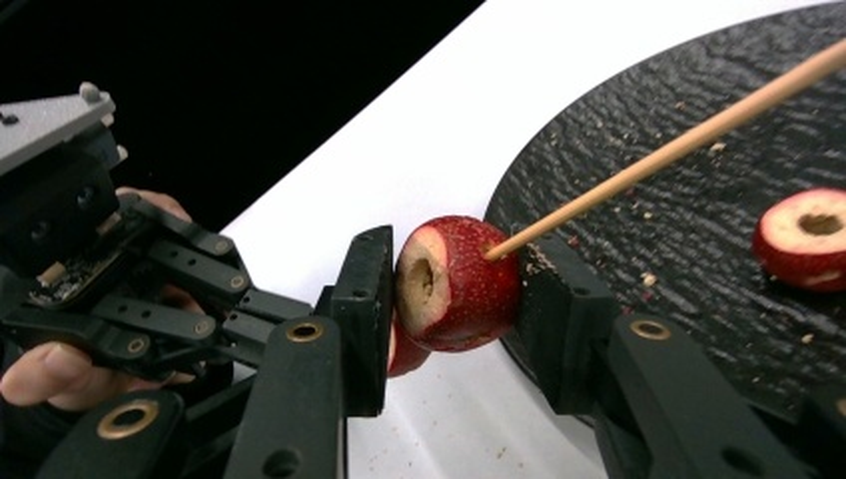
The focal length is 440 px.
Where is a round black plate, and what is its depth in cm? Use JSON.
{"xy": [667, 232], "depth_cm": 17.3}
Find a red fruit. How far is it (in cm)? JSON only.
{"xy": [455, 288], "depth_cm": 8.5}
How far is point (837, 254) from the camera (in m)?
0.119
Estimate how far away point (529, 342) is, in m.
0.087
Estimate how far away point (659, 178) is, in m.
0.192
